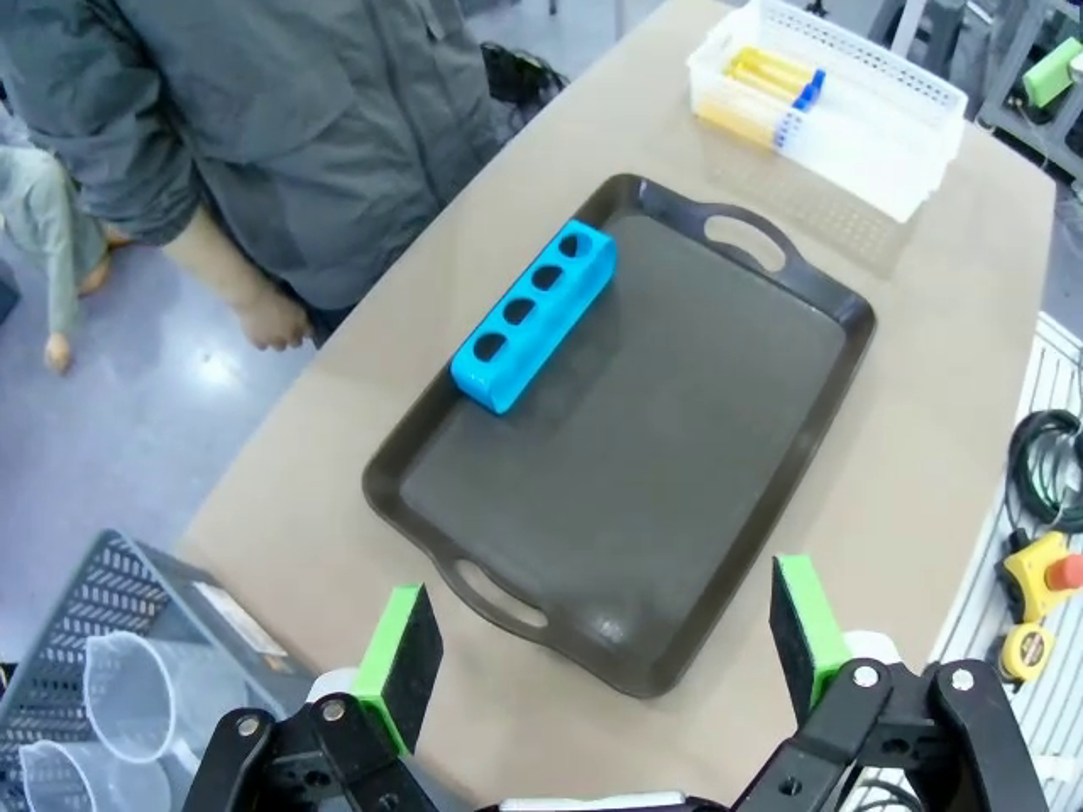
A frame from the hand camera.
direction to move the blue tube rack at x=513, y=342 to reach the cup at x=70, y=777, left or right: left
The black tray at x=618, y=503 is the target; the vertical direction the blue tube rack at x=513, y=342 needs to travel in the image is down.
Moving the cup at x=70, y=777 over to the black tray at x=618, y=503 requires a horizontal shift in the frame to the right.
Along the image's vertical axis, the blue tube rack at x=513, y=342 is displaced from the cup at x=70, y=777 in this direction: up.
